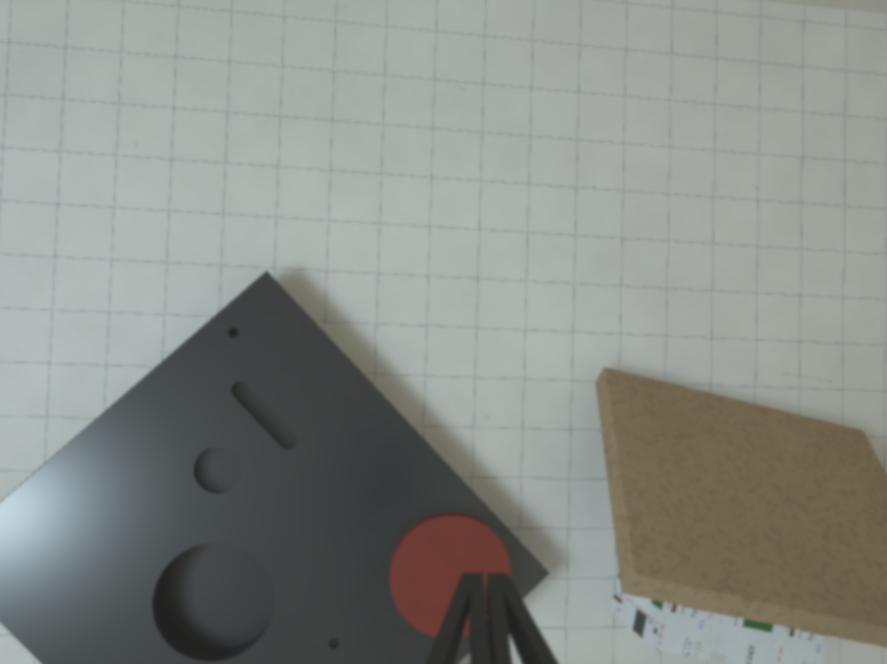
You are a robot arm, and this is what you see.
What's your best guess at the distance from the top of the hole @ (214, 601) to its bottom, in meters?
0.015 m.
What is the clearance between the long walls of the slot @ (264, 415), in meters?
0.007 m.
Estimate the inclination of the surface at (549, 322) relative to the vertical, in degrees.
90 deg.
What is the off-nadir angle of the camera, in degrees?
8 deg.
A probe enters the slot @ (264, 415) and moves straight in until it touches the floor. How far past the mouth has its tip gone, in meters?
0.005 m.
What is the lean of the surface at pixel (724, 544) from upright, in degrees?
43 deg.
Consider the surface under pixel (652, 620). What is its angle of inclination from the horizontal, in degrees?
88 deg.
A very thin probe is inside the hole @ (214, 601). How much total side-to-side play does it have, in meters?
0.049 m.
